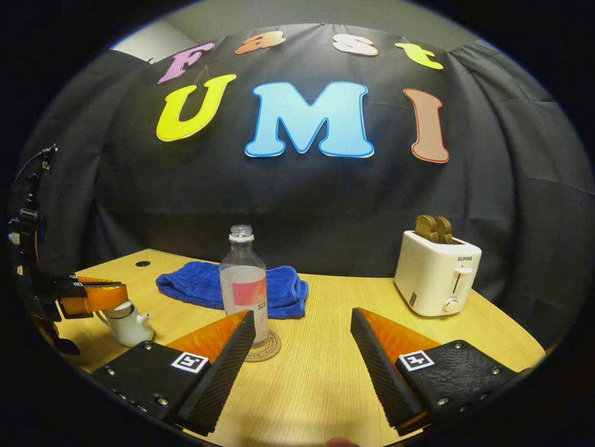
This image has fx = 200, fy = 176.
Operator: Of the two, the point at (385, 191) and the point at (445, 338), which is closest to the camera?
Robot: The point at (445, 338)
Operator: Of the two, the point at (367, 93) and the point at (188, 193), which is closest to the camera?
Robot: The point at (367, 93)
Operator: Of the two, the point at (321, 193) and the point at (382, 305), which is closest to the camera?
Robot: The point at (382, 305)
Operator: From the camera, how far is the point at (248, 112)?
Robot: 50.4 centimetres
